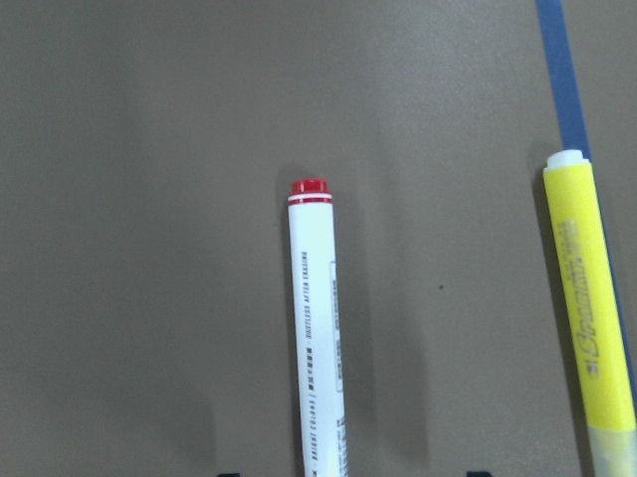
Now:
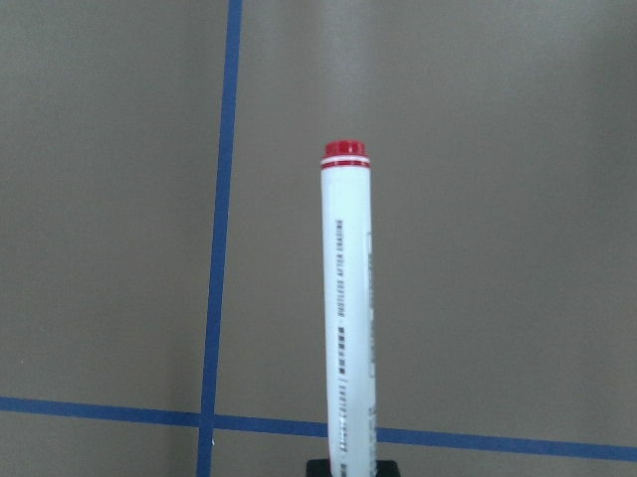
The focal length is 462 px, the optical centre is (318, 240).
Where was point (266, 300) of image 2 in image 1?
out of view
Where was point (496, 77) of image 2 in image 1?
out of view
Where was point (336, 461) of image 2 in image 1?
moved
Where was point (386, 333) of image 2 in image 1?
out of view
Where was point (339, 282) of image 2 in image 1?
moved
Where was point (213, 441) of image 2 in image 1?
out of view
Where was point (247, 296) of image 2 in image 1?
out of view
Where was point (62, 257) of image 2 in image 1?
out of view
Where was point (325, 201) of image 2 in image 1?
moved
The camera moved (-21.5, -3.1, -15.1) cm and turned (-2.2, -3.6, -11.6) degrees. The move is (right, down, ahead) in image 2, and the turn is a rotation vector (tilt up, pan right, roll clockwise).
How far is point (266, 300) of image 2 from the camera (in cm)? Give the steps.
In image 1: out of view, so can't triangulate
Depth ≈ 33.2 cm
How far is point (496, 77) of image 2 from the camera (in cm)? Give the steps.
In image 1: out of view, so can't triangulate
Depth ≈ 33.0 cm
